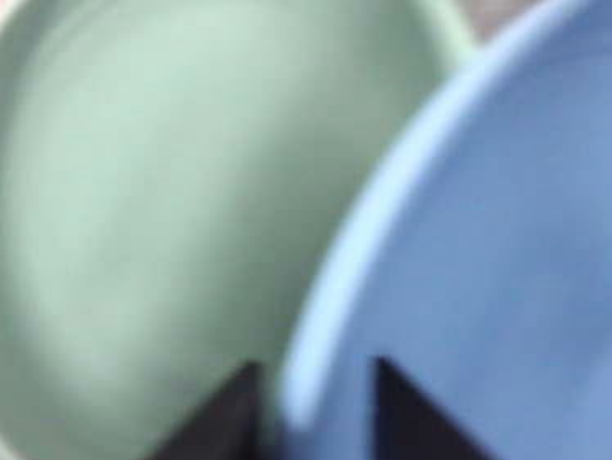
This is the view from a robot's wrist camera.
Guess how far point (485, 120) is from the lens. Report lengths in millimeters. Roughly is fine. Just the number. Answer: 124
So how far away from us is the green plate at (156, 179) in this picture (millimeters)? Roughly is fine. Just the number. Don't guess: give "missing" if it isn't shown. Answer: 223
